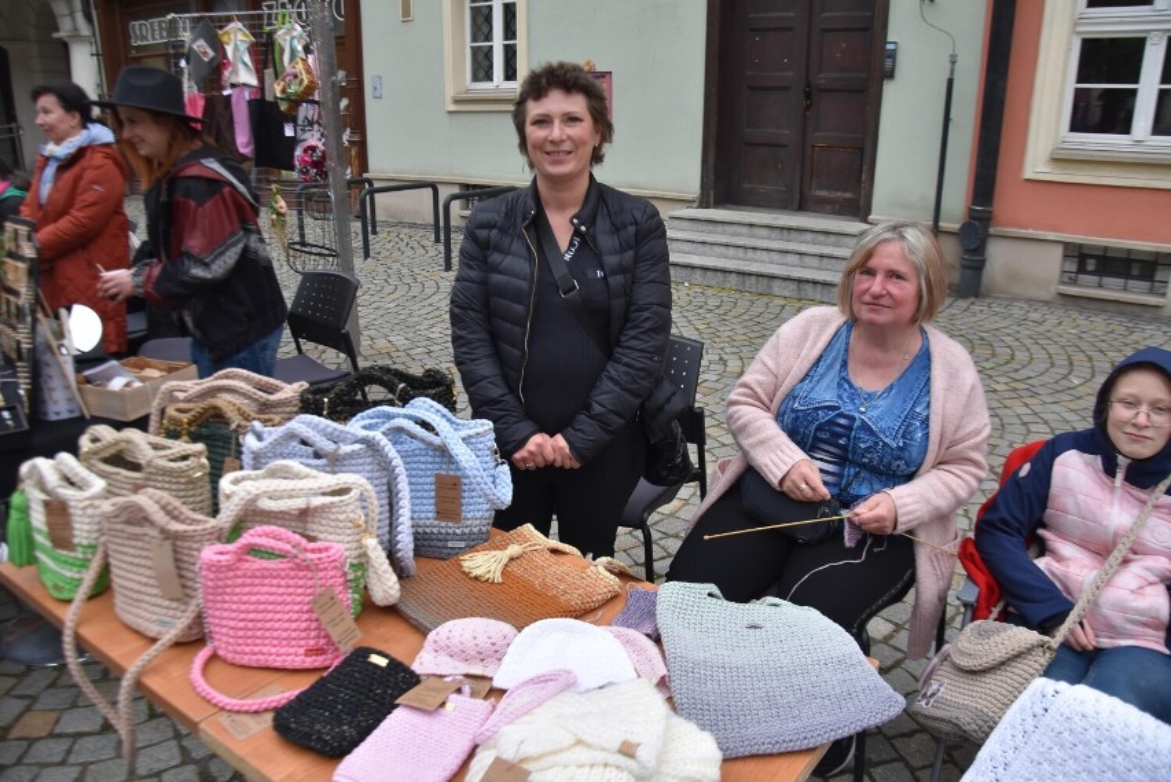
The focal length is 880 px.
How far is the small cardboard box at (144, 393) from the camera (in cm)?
270.9
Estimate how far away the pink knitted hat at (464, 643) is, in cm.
174.7
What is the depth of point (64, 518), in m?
1.960
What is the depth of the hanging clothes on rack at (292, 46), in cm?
600.8
